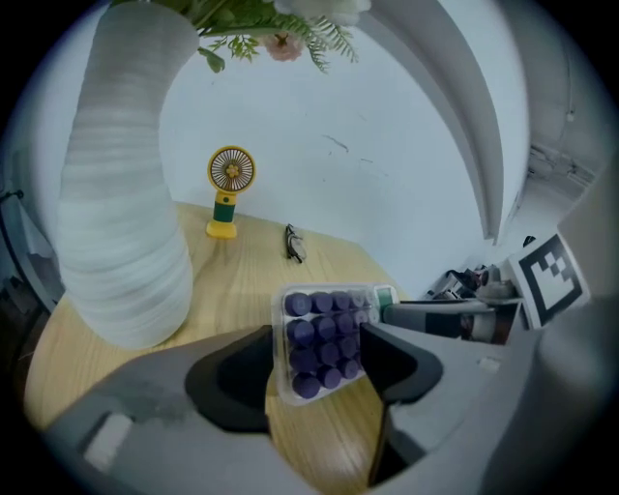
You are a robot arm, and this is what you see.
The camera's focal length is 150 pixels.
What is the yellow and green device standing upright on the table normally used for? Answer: Blowing cool air
which of the small yellow fan located at x=229, y=189 and pixel x=354, y=121 does the camera see from farther away Answer: Pixel x=354, y=121
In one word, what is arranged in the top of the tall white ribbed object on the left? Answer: Flowers
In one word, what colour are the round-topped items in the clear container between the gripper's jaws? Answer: Purple
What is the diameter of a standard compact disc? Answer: A standard compact disc is 12 centimetres in diameter.
